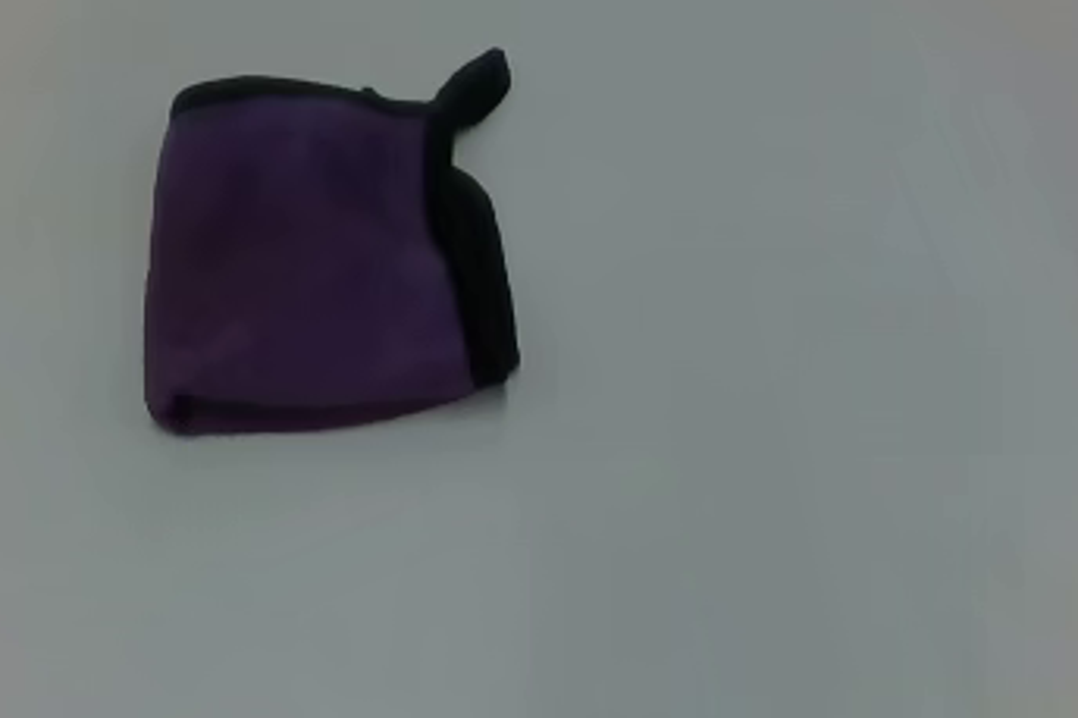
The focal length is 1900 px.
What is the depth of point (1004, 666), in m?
0.53
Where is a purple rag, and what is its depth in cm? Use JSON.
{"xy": [327, 258], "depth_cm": 57.7}
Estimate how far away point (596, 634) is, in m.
0.53
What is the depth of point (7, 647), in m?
0.53
